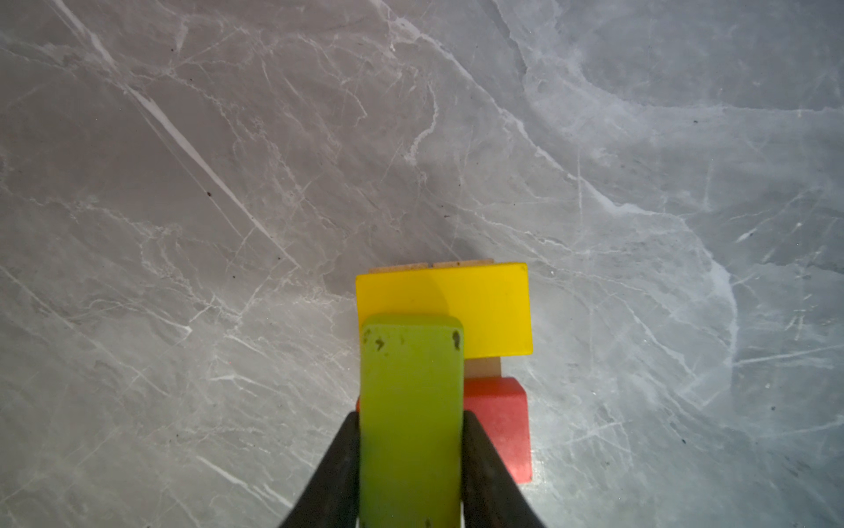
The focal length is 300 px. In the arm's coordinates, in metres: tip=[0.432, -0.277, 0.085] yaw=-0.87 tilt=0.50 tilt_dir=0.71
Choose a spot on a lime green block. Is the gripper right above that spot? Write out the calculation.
Lime green block: at (411, 374)
Spot straight below the gripper: (409, 429)
Gap right in the image: about 0.001 m
Gap up in the image: about 0.020 m
Image right, in the arm's axes = (cos(yaw), sin(yaw)) = (cos(-0.87), sin(-0.87)) = (0.645, -0.764)
Image up, in the arm's axes = (-sin(yaw), cos(yaw)) = (0.764, 0.645)
Move = gap right * image right + gap up * image up = 0.001 * (0.645, -0.764) + 0.020 * (0.764, 0.645) = (0.016, 0.012) m
Target = tip + move = (0.432, -0.277) + (0.016, 0.012) = (0.448, -0.265) m
Length of the move = sqrt(0.016^2 + 0.012^2) = 0.02000 m
Lined up (within 0.02 m)? 0.02000 >= 0.02, so no
